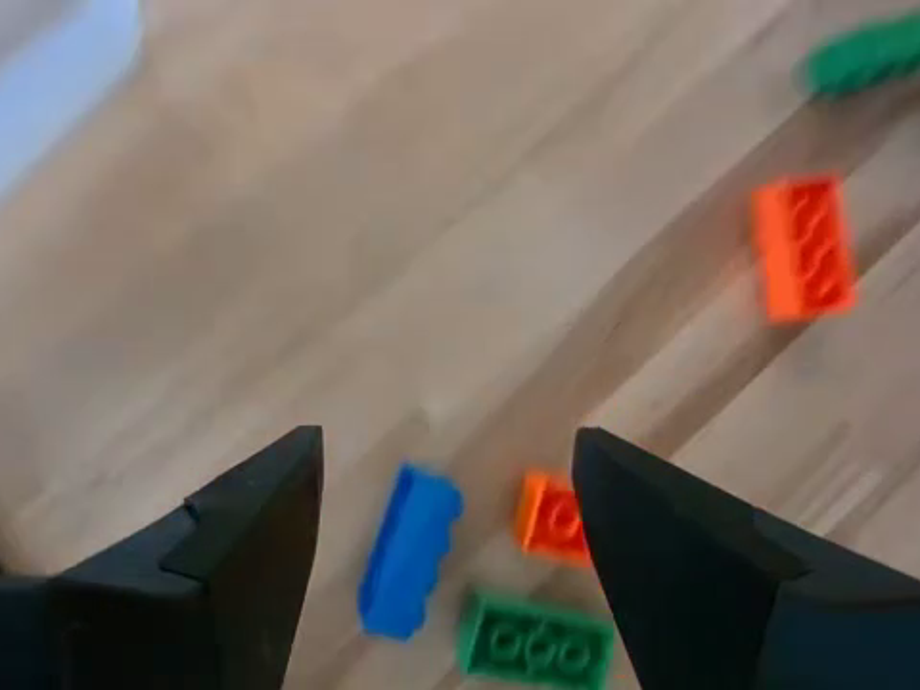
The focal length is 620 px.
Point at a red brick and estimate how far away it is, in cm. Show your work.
Pixel: (549, 518)
Endpoints: (536, 470), (556, 560)
Apparent size = √((556 - 536)² + (560 - 470)²) = 92 px
Actual size ≈ 4.1 cm
Distance from the camera = focal length · actual size / apparent size = 620 · 4.1 / 92 = 27.6 cm
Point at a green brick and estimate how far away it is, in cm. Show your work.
Pixel: (531, 639)
Endpoints: (459, 629), (612, 657)
Apparent size = √((612 - 459)² + (657 - 629)²) = 156 px
Actual size ≈ 7.1 cm
Distance from the camera = focal length · actual size / apparent size = 620 · 7.1 / 156 = 28.2 cm
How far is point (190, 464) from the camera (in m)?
0.272
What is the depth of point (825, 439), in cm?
31.9
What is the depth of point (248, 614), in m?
0.068
